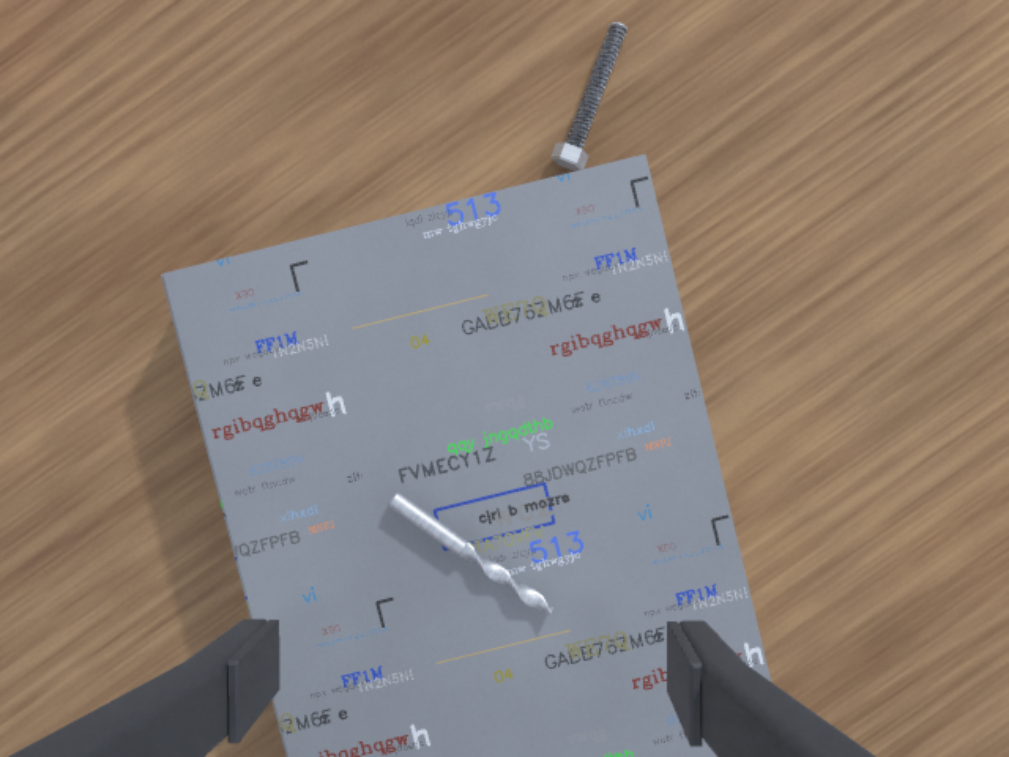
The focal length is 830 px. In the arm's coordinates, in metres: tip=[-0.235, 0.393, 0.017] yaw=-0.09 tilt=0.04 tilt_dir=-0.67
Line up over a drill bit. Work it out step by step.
Drill bit: at (465, 549)
Where the gripper would land: (482, 541)
Offset right in the image ≈ -0.005 m
Offset up in the image ≈ -0.001 m
Image right, in the arm's axes = (cos(yaw), sin(yaw)) = (cos(-0.09), sin(-0.09)) = (0.996, -0.090)
Image up, in the arm's axes = (-sin(yaw), cos(yaw)) = (0.090, 0.996)
Move = offset right × image right + offset up × image up = -0.005 × (0.996, -0.090) + (-0.001) × (0.090, 0.996) = (-0.005, -0.001) m
Goal = tip + move = (-0.235, 0.393) + (-0.005, -0.001) = (-0.240, 0.392) m
Length of the move = √((-0.005)² + (-0.001)²) = 0.005 m
Lined up already (within 0.02 m)? 0.005 < 0.02, so yes
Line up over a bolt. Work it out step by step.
Bolt: at (590, 101)
Where the gripper would land: (482, 541)
Offset right in the image ≈ 0.033 m
Offset up in the image ≈ 0.130 m
Image right, in the arm's axes = (cos(yaw), sin(yaw)) = (cos(-0.09), sin(-0.09)) = (0.996, -0.090)
Image up, in the arm's axes = (-sin(yaw), cos(yaw)) = (0.090, 0.996)
Move = offset right × image right + offset up × image up = 0.033 × (0.996, -0.090) + 0.130 × (0.090, 0.996) = (0.045, 0.127) m
Goal = tip + move = (-0.235, 0.393) + (0.045, 0.127) = (-0.190, 0.520) m
Length of the move = √(0.045² + 0.127²) = 0.135 m
Lined up already (within 0.02 m)? 0.135 ≥ 0.02, so no
